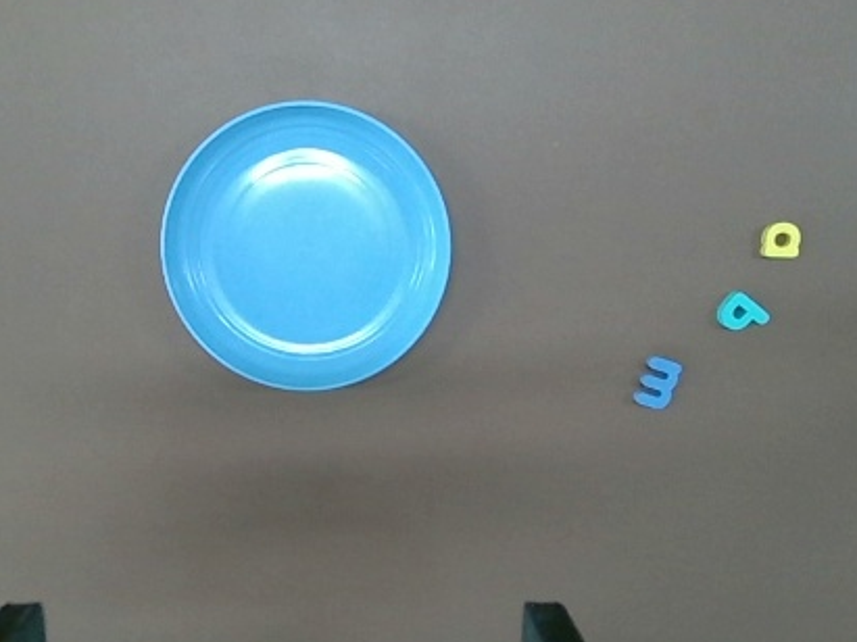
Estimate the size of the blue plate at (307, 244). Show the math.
True size ≈ 19.7 cm
Edge pixels: (161, 247), (451, 247)
Apparent size = 451 − 161 = 290 px
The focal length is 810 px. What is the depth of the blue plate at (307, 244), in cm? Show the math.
Depth = focal length × true size / apparent size = 810 × 19.7 / 290 = 55.0 cm
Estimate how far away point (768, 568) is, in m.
0.606
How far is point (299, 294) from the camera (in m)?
0.572
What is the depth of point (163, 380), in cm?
59.1
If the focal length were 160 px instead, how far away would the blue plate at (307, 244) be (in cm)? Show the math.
Depth = focal length × true size / apparent size = 160 × 19.7 / 290 = 10.9 cm
